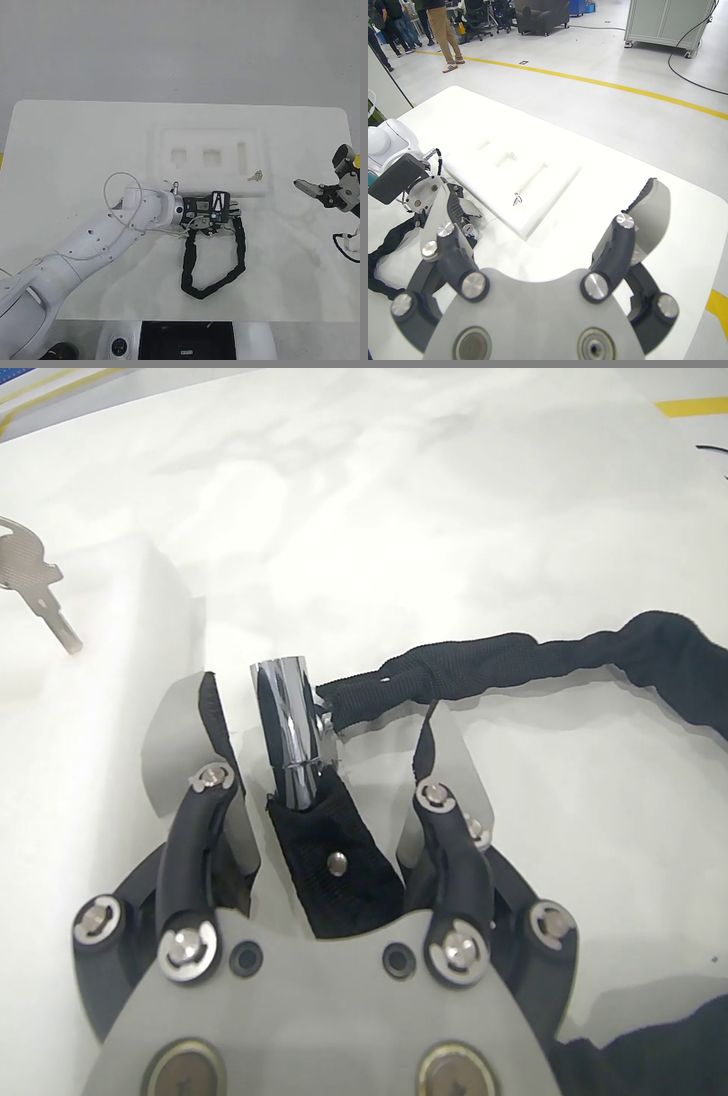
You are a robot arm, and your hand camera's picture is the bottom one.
- Planning a pinch grasp on the chrome cylinder at (x=287, y=726): how wide is it?
- approx. 0.7 inches
- Estimate the physical length of the chrome cylinder at (x=287, y=726) from the picture.
- approx. 1.9 inches
